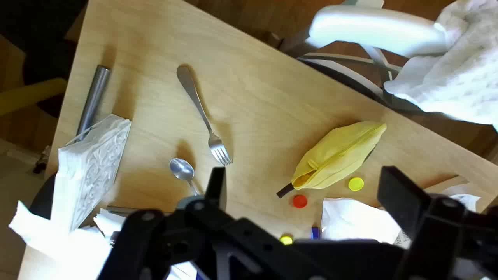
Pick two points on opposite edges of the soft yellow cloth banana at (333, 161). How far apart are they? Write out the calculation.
Actual span: about 8.4 cm
Endpoints: (317, 143), (346, 176)
Apparent span = sqrt((346 - 317)^2 + (176 - 143)^2) = 44 px
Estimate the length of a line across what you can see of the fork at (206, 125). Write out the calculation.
Actual span: about 21.2 cm
Endpoints: (179, 65), (225, 165)
Apparent span = sqrt((225 - 179)^2 + (165 - 65)^2) = 110 px
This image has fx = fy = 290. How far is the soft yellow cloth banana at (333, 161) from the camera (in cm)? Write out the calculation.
Distance = focal length * actual span / apparent span = 290 * 8.4 / 44 = 55.4 cm
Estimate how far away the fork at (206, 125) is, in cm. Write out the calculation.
Distance = focal length * actual span / apparent span = 290 * 21.2 / 110 = 55.9 cm
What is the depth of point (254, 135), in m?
0.56
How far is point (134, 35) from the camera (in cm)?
48.3
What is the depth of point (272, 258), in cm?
8.0
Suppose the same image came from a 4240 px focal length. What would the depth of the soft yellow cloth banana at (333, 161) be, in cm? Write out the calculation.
Distance = focal length * actual span / apparent span = 4240 * 8.4 / 44 = 809.5 cm
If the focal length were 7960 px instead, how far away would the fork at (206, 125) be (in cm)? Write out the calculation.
Distance = focal length * actual span / apparent span = 7960 * 21.2 / 110 = 1534.1 cm
